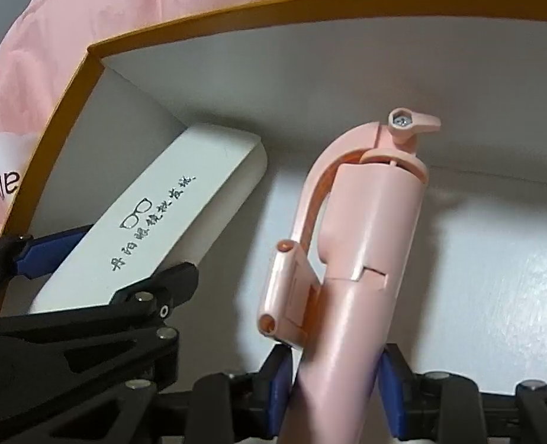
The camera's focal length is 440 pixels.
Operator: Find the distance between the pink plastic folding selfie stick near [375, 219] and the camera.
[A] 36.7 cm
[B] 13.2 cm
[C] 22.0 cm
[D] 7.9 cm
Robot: [B]
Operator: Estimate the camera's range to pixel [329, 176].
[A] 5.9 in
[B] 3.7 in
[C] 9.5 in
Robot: [A]
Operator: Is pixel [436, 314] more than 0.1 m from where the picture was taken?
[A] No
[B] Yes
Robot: [B]
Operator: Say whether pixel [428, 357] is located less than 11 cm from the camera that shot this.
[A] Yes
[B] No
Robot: [B]
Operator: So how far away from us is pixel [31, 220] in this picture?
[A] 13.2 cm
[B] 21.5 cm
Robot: [B]
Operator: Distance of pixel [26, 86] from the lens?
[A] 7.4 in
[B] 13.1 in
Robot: [B]
